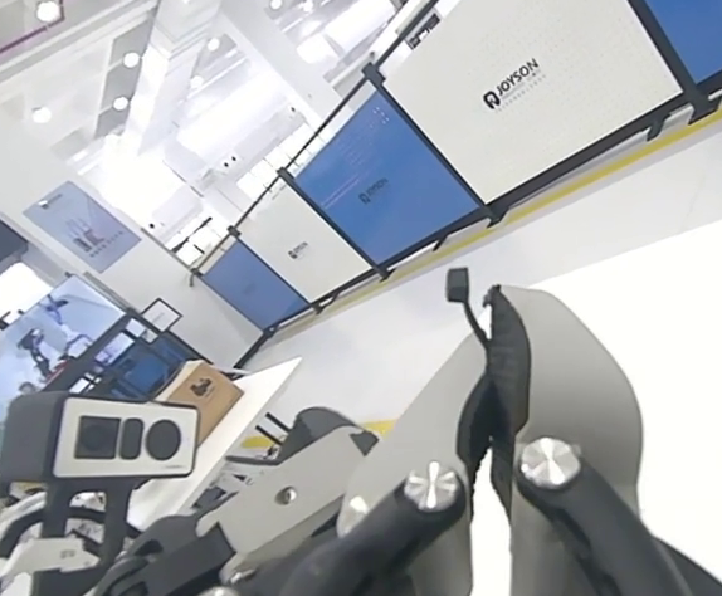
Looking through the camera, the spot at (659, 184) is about 2.02 meters away.
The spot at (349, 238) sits 3.98 meters from the camera.
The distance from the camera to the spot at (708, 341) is 0.37 meters.
